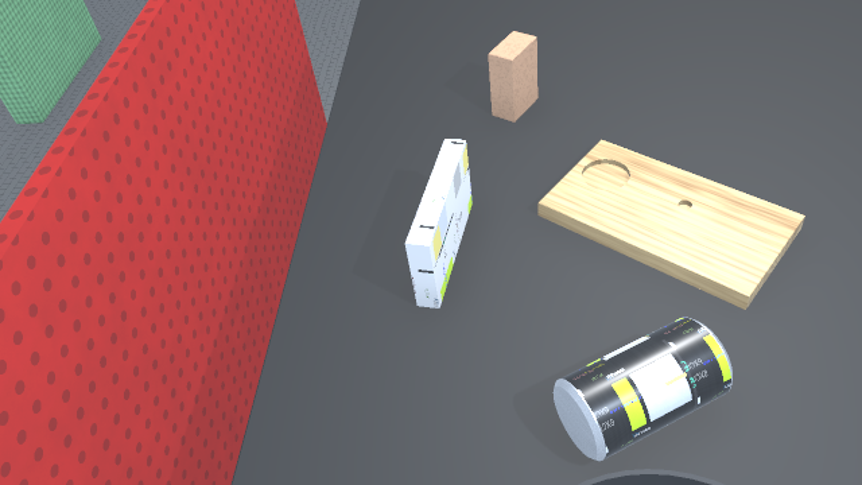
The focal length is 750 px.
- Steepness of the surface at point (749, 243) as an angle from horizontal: 0 deg
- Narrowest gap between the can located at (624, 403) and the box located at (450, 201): 147 mm
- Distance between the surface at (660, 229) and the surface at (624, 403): 228 mm
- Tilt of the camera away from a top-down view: 45 deg
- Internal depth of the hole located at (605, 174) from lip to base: 6 mm
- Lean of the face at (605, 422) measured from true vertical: 46 deg
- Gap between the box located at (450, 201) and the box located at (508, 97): 144 mm
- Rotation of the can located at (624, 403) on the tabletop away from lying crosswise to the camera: 26 deg
